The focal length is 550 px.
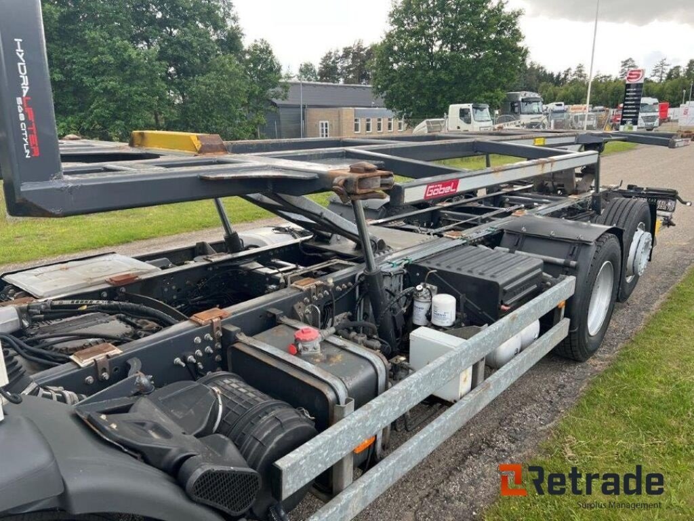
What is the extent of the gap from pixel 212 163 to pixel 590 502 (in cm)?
278

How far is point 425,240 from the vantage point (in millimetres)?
4219

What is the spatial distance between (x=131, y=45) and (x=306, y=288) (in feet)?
79.7

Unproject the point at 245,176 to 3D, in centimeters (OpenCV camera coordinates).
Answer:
(-47, -38, 251)

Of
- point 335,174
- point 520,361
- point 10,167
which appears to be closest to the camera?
point 10,167

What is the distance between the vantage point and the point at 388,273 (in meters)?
3.61

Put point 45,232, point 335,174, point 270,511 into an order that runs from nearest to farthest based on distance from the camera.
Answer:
1. point 270,511
2. point 335,174
3. point 45,232

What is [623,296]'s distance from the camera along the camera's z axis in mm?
5812

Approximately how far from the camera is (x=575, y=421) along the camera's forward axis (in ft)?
12.2

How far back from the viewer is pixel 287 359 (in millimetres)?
2559

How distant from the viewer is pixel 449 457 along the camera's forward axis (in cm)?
344

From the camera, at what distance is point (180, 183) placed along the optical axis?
235 cm

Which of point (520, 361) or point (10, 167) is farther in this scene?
point (520, 361)

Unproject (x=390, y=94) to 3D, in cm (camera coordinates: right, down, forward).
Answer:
(237, -914, 3022)

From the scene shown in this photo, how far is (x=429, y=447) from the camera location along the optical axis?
272 cm

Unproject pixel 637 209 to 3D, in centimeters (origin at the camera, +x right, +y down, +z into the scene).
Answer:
(318, -55, 600)

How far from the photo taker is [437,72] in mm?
28531

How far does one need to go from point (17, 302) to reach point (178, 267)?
962 mm

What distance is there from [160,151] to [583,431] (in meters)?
3.29

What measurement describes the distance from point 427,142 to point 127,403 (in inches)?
144

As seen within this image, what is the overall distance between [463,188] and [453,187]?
137 mm

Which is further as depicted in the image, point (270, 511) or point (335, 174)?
point (335, 174)

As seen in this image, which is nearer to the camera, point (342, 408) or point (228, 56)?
point (342, 408)
